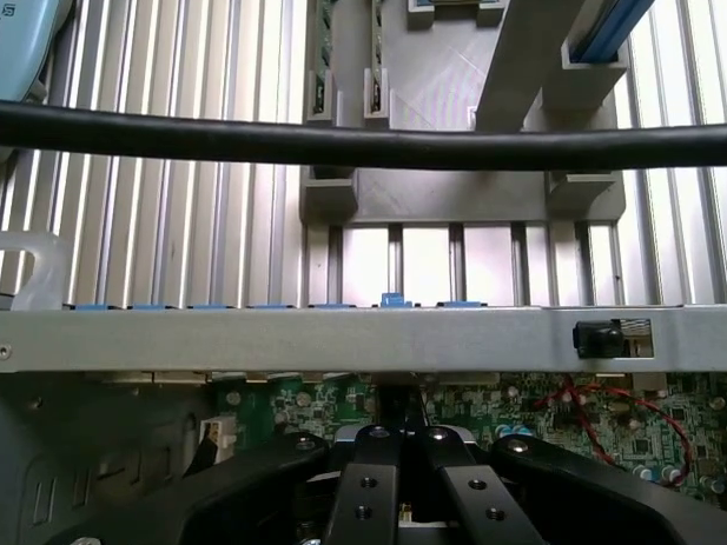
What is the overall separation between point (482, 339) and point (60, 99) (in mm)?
362

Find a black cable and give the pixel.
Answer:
[339, 147]

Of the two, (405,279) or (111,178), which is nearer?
(405,279)

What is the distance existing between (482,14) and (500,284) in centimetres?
18.4

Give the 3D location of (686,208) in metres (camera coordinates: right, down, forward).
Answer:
(0.206, -0.041, 0.294)

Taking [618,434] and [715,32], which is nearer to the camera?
[618,434]

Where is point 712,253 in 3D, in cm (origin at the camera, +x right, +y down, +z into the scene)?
(21.8, -1.2, 28.8)

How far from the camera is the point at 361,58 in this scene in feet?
1.05

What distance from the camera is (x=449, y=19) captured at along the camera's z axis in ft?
1.06

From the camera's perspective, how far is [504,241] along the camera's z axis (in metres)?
0.30

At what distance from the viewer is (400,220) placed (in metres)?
0.30

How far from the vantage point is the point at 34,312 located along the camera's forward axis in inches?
5.05

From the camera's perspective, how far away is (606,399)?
25.5cm

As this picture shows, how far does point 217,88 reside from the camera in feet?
1.08

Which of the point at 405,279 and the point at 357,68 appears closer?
the point at 405,279

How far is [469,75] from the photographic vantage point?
1.035 ft

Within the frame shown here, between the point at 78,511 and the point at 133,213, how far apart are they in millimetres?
203

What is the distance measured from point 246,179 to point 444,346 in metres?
0.24
